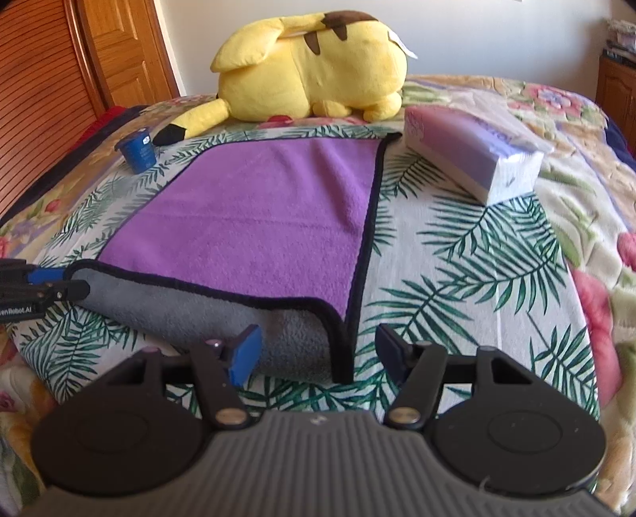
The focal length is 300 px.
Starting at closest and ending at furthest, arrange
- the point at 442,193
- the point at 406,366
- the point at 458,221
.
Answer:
1. the point at 406,366
2. the point at 458,221
3. the point at 442,193

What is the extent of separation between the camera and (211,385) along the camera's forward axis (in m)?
0.067

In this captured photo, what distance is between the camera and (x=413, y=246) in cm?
22.2

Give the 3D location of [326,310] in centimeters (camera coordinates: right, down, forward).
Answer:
(0.4, 2.7, 15.8)

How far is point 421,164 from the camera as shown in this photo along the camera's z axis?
308mm

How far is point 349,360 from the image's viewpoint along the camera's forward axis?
0.138 metres

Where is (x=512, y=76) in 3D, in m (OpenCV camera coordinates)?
(0.948, -0.906, 0.998)

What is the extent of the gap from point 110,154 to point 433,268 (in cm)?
70.6

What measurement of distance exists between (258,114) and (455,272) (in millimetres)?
461

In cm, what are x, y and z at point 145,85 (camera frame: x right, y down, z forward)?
(-99.5, -100.4, 124.5)

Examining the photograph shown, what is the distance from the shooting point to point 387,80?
1.399ft

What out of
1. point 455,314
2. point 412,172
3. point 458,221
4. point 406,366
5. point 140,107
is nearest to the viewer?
point 406,366

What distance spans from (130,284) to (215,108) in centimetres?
42.1

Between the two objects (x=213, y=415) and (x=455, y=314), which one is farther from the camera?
(x=455, y=314)

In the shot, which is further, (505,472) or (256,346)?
(256,346)

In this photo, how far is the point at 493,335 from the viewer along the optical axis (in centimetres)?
16.0

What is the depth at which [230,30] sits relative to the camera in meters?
1.196

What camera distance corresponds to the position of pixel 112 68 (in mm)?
980

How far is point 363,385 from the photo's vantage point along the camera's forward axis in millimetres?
152

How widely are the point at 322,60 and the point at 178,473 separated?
55.8 centimetres

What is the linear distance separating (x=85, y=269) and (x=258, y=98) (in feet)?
1.357

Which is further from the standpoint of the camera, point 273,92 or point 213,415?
point 273,92

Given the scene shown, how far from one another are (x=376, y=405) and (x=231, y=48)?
1.880 feet
